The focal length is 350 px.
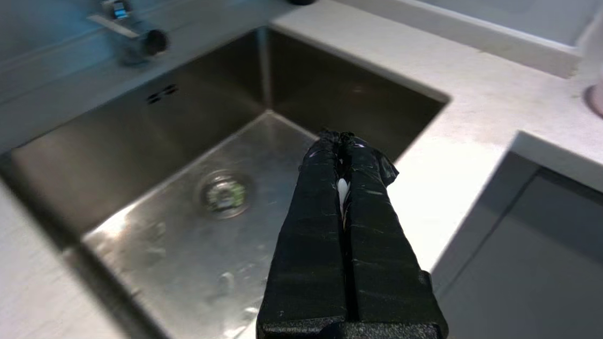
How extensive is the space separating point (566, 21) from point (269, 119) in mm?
555

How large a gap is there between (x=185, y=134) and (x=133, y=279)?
270 millimetres

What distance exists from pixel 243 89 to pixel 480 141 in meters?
0.462

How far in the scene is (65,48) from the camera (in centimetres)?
52.7

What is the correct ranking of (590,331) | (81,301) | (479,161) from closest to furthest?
(81,301)
(479,161)
(590,331)

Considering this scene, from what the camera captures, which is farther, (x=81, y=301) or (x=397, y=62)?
(x=397, y=62)

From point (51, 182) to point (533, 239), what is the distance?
0.760 m

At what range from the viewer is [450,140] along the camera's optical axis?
1.470 feet

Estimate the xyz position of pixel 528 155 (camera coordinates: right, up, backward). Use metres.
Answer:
(0.315, 0.019, -0.480)

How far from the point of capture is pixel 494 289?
28.00 inches

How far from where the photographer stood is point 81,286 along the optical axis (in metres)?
0.318

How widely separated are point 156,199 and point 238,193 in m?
0.150

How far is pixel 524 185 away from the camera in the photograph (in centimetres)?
52.8

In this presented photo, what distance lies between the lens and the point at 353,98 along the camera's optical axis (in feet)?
2.097

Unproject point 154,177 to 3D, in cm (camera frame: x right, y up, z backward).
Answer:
(-27.3, -1.6, -64.9)

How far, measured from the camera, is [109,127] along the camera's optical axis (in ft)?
1.763

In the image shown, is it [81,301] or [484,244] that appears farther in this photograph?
[484,244]

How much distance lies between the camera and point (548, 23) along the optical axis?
0.538 metres

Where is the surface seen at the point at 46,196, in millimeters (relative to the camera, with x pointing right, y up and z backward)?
(-370, -39, -503)

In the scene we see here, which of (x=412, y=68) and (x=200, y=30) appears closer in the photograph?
(x=412, y=68)

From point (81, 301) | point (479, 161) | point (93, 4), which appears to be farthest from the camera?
point (93, 4)

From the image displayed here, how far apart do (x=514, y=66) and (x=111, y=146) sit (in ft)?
2.193

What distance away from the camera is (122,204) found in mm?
619
